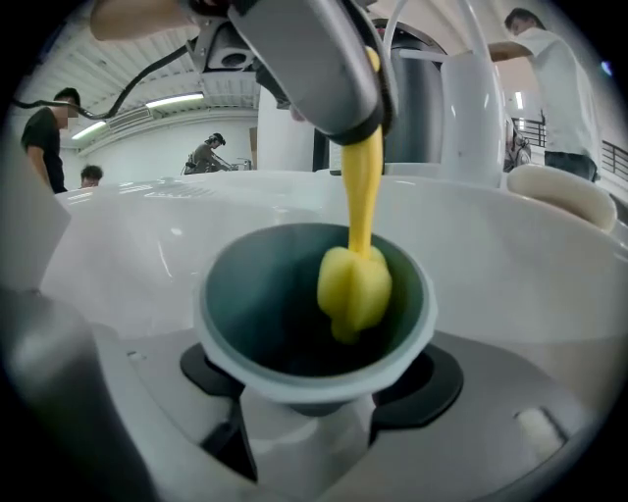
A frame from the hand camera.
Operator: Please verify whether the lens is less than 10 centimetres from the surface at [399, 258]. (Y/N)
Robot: Y
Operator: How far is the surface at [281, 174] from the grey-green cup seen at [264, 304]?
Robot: A straight line from the surface at [281, 174] to the grey-green cup seen at [264, 304] would be 43.3 centimetres long.
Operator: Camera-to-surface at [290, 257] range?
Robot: As far as I can tell, the surface at [290, 257] is 8.2 centimetres from the camera.
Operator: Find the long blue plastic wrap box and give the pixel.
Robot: I can't spot any long blue plastic wrap box.
